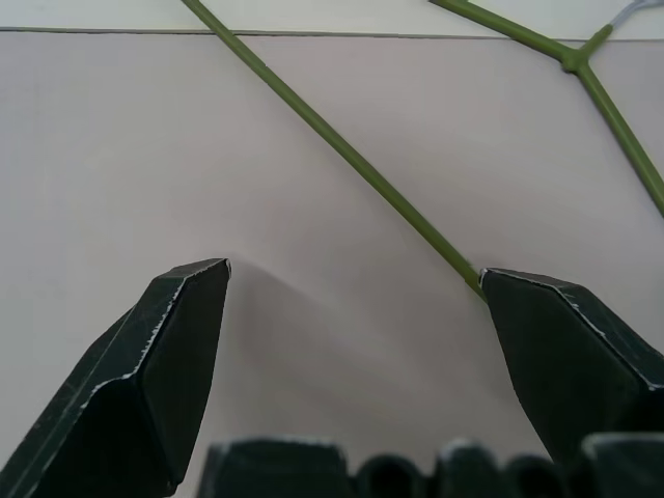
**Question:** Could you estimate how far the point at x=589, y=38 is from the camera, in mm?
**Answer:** 140 millimetres.

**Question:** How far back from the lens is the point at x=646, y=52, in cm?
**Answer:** 13.9 centimetres.

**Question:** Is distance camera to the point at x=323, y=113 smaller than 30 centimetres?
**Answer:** Yes.

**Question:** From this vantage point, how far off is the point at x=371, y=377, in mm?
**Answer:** 99 millimetres.

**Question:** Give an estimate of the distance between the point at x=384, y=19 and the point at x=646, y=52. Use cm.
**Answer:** 9.0 centimetres.

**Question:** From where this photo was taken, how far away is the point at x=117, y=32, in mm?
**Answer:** 134 millimetres.

